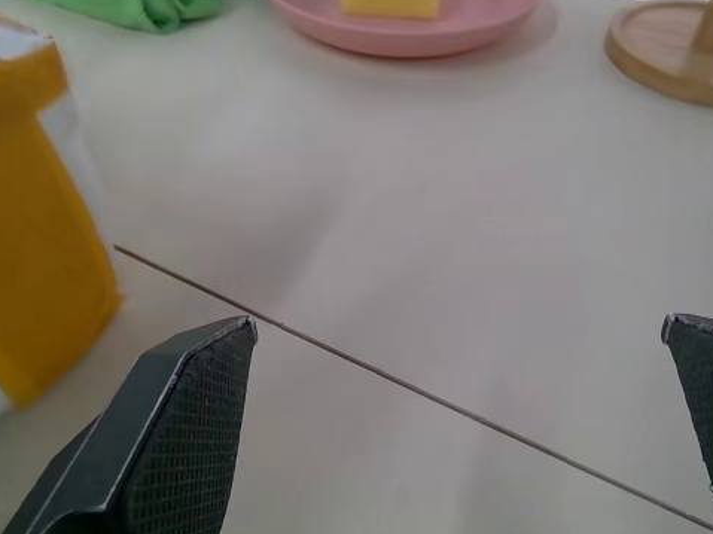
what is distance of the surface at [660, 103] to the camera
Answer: Estimated at 36.3 centimetres.
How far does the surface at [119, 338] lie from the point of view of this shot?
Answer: It's about 22.5 centimetres away.
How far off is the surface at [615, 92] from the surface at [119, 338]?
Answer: Best guess: 32.3 centimetres.
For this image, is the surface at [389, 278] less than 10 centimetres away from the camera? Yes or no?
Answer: no
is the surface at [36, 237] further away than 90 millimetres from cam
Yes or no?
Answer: yes
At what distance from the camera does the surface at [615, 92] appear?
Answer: About 37.1 centimetres.
